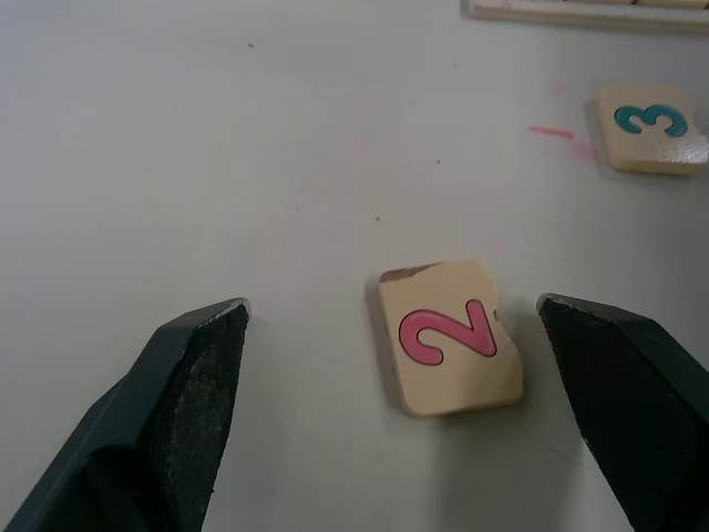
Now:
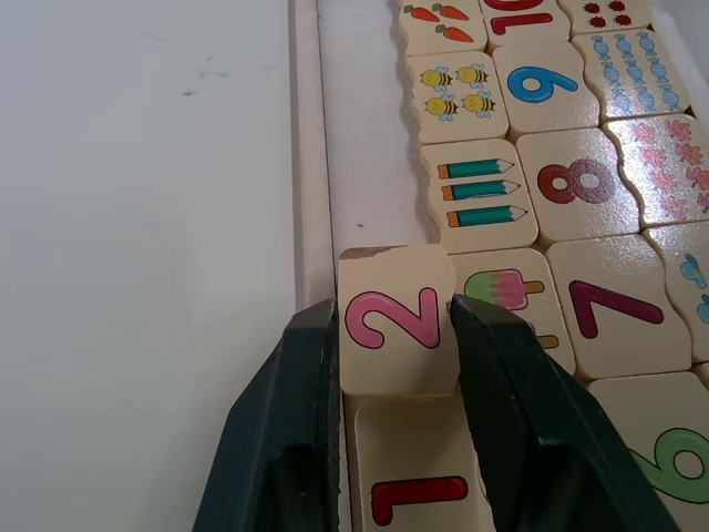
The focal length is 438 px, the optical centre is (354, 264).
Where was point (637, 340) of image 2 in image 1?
out of view
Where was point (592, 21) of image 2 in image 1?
out of view
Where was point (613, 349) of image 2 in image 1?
out of view
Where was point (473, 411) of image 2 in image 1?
on the gripper
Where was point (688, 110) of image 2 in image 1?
out of view
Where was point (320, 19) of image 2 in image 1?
out of view
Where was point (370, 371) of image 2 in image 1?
moved
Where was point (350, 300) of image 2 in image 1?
moved
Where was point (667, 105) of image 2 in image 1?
out of view
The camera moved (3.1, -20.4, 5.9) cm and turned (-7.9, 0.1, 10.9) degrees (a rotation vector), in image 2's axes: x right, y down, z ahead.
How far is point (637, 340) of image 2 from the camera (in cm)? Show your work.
In image 1: out of view, so can't triangulate
Depth by eye ≈ 10.8 cm
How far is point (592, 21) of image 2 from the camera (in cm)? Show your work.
In image 1: out of view, so can't triangulate
Depth by eye ≈ 14.8 cm
